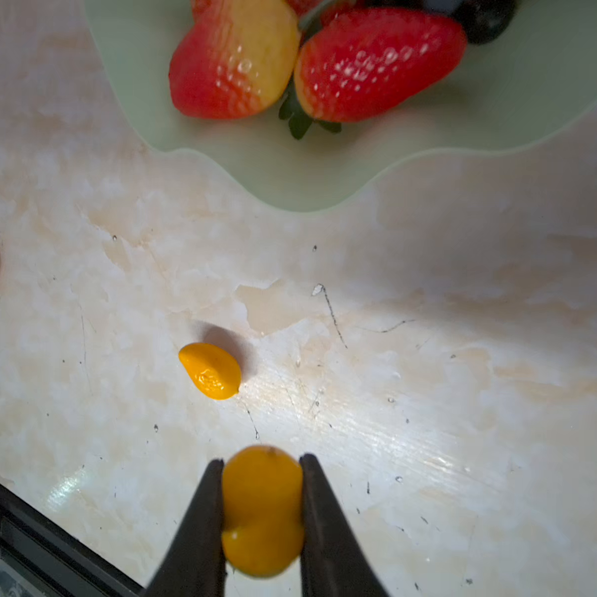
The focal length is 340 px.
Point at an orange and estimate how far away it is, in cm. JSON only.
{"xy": [261, 473], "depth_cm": 7.8}
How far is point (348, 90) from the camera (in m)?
0.115
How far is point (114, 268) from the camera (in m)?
0.232
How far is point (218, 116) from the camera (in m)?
0.135
